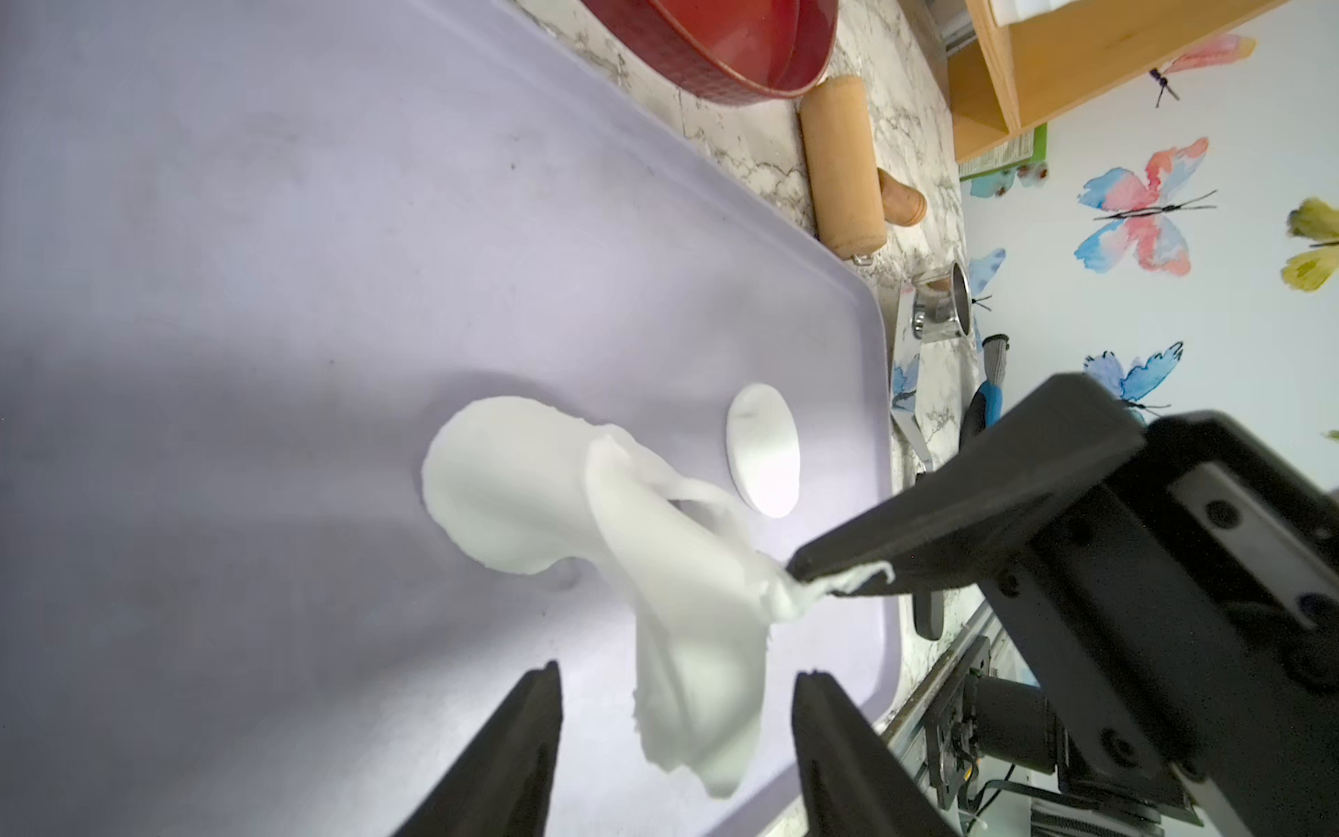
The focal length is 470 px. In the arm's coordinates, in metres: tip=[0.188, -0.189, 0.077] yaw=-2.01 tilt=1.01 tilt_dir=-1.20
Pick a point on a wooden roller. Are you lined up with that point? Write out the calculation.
Wooden roller: pixel (834, 114)
Where the gripper would land if it went straight down: (658, 687)
Gap right in the picture: about 0.172 m
Gap up in the picture: about 0.260 m
Picture right, in the arm's axes = (cos(yaw), sin(yaw)) = (cos(-2.01), sin(-2.01)) = (-0.425, -0.905)
Picture up, in the arm's axes = (-sin(yaw), cos(yaw)) = (0.905, -0.425)
Move = gap right * picture right + gap up * picture up = 0.172 * (-0.425, -0.905) + 0.260 * (0.905, -0.425) = (0.162, -0.266) m
Target = tip + move = (0.188, -0.189) + (0.162, -0.266) = (0.350, -0.455) m
Distance to move = sqrt(0.162^2 + (-0.266)^2) = 0.311 m
Lined up (within 0.02 m)? 0.311 >= 0.02, so no
